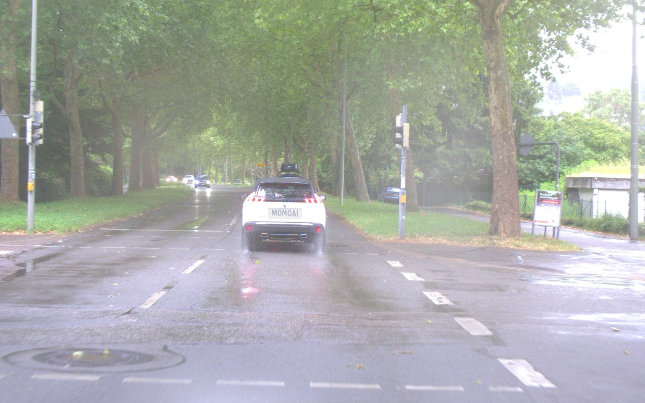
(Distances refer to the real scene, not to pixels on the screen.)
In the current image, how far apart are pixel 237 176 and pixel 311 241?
6.50 ft

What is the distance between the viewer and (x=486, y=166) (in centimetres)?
7018

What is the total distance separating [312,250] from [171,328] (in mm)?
11812

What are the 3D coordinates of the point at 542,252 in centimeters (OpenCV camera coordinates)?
(501, 123, 2603)

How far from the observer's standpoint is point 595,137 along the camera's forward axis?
243 feet

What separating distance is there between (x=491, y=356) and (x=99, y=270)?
9383 mm

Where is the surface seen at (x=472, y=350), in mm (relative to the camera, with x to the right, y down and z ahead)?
(1408, 1415, 10679)

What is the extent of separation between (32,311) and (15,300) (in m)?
1.18

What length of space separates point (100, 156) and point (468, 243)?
42.0 m

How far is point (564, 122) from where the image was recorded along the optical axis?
72.5 metres

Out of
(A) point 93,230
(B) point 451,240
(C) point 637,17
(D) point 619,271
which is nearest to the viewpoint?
(D) point 619,271

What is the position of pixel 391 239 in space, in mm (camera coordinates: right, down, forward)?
(1771, 1040, 28603)

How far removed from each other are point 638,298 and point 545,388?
324 inches

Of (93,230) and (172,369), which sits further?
(93,230)

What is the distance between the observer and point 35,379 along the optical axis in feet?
28.3

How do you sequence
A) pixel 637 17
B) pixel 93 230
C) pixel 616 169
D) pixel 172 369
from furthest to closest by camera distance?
pixel 616 169 → pixel 637 17 → pixel 93 230 → pixel 172 369

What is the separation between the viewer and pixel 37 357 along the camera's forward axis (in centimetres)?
968

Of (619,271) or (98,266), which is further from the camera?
(619,271)

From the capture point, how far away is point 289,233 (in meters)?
23.2

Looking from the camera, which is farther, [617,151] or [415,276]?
[617,151]

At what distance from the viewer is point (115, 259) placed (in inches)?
810

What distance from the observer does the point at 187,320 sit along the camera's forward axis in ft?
40.1

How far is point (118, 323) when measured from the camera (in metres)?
11.8
